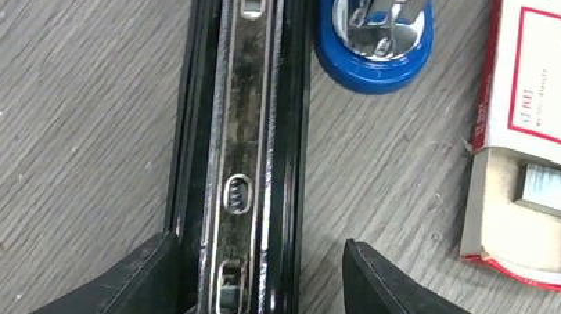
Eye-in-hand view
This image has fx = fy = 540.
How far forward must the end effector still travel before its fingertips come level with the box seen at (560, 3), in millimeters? 69 mm
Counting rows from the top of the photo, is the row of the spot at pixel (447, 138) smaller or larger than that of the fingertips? smaller
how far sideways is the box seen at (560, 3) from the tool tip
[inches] 3.7 in right
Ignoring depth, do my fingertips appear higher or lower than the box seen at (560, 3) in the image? lower
